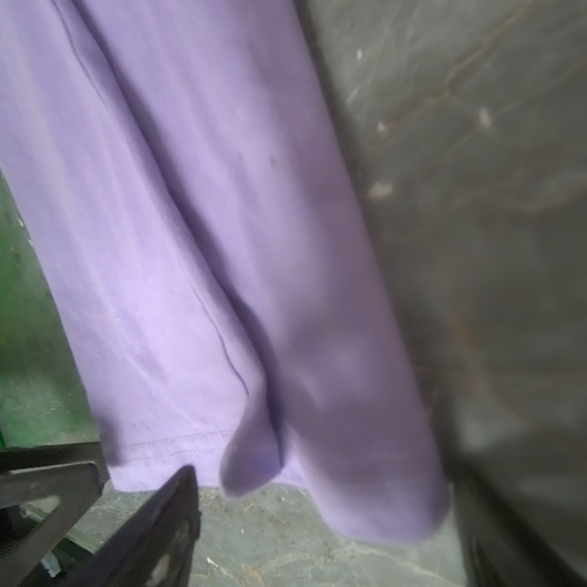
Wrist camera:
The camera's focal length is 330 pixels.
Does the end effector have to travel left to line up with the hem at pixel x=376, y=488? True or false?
false
